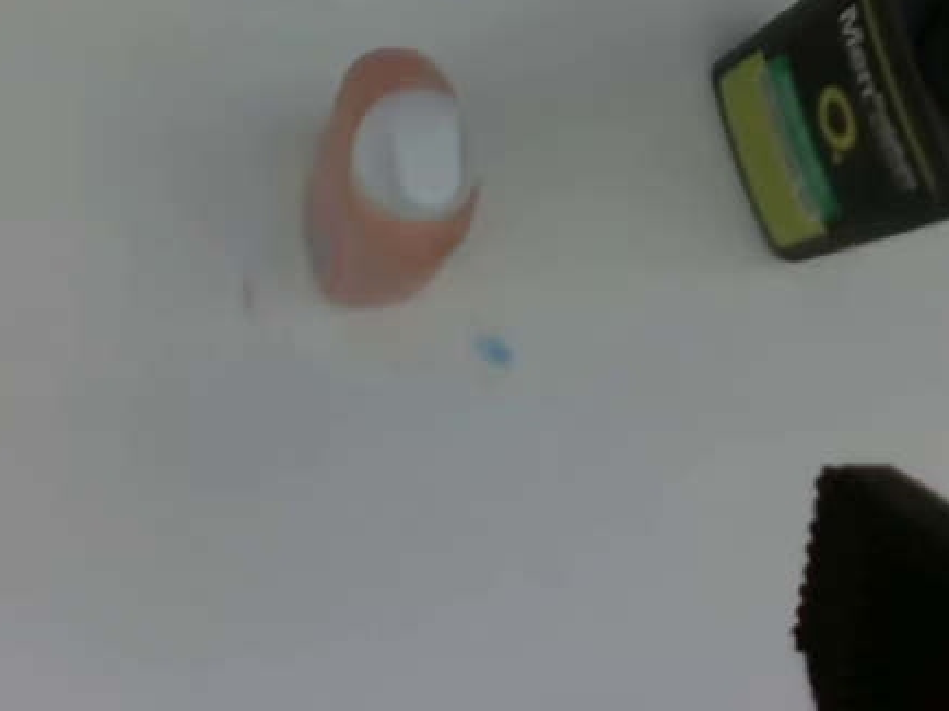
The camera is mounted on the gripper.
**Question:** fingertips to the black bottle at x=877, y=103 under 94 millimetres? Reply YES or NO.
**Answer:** NO

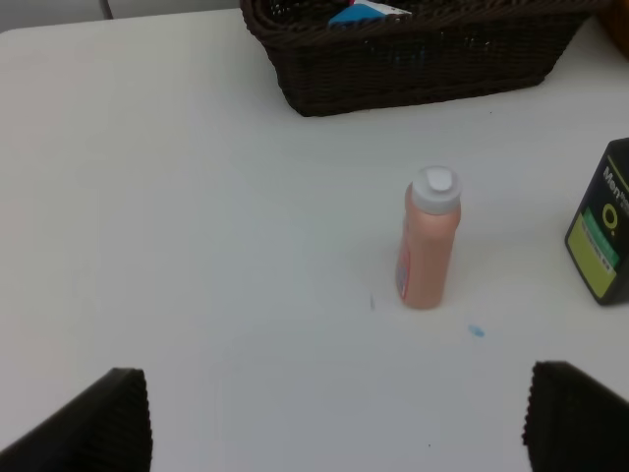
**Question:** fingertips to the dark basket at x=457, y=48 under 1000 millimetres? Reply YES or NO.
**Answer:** YES

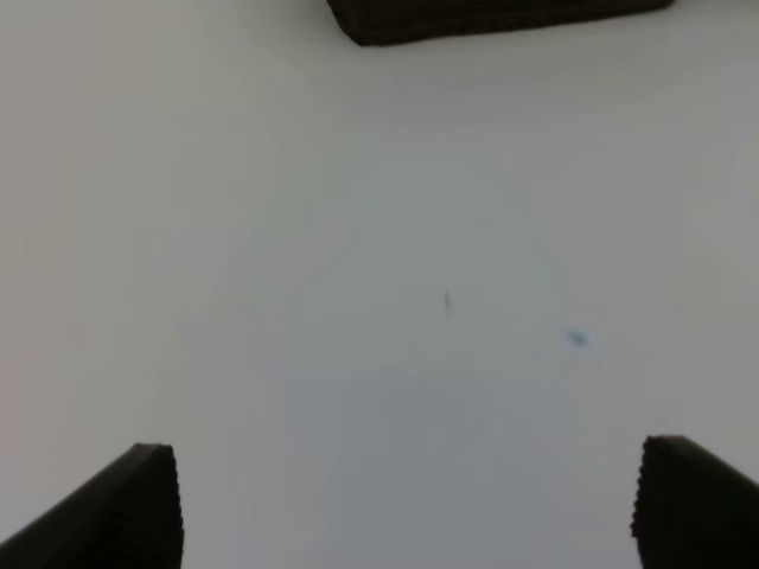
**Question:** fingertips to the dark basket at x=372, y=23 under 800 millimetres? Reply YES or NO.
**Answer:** YES

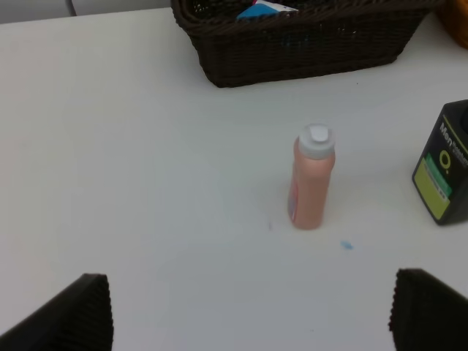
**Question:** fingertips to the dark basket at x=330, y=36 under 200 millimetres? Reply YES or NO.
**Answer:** NO

